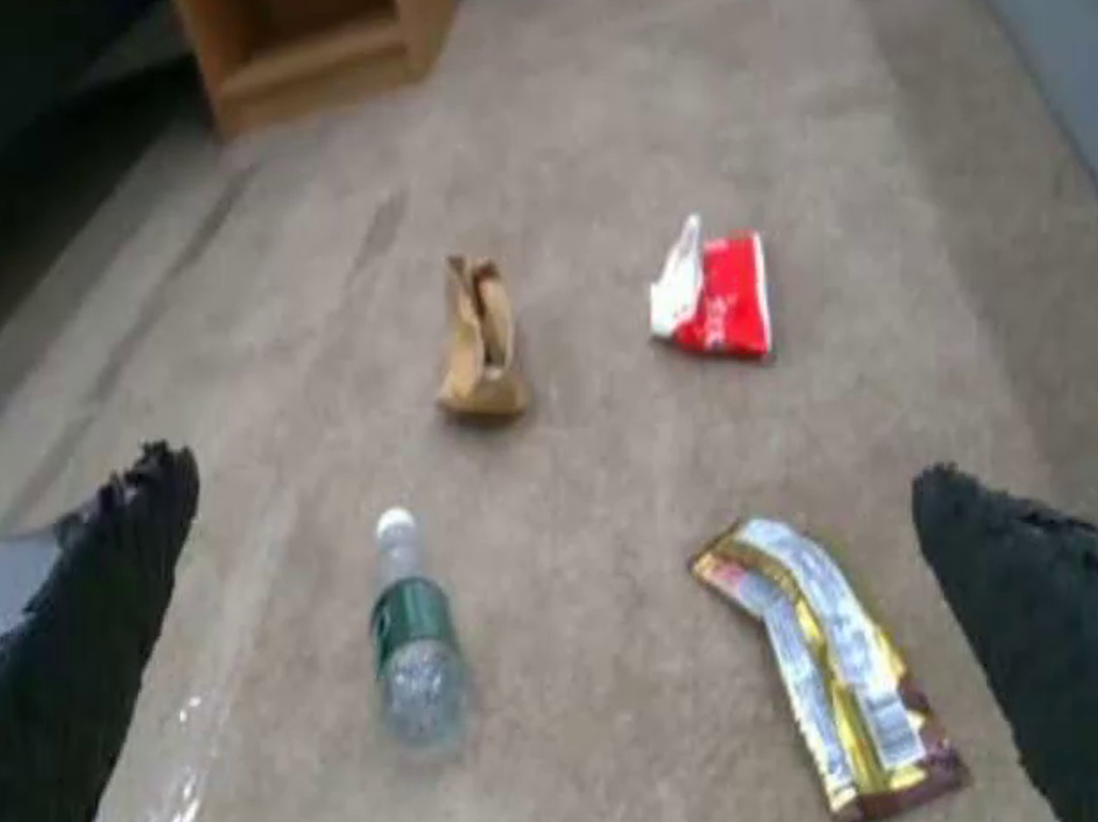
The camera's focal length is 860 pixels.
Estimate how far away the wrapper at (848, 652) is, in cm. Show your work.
Real span ≈ 7.0 cm
Edge pixels: (783, 689), (886, 631)
Apparent span = √((886 - 783)² + (689 - 631)²) = 118 px
Depth = focal length × real span / apparent span = 860 × 7.0 / 118 = 51.0 cm
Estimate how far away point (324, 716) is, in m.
0.634
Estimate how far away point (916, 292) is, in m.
0.739
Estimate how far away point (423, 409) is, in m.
0.850
